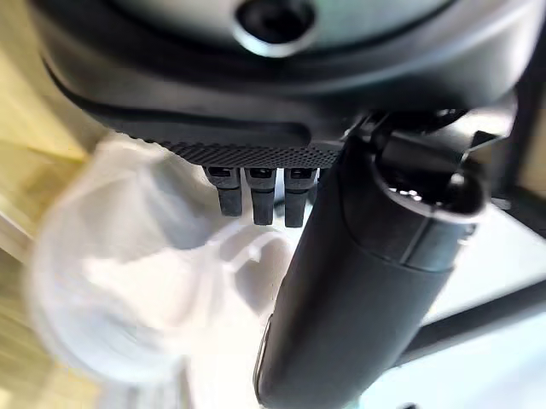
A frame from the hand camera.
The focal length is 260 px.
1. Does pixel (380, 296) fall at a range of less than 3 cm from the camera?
no
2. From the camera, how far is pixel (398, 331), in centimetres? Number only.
6.2
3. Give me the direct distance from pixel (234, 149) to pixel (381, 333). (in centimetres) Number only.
6.5
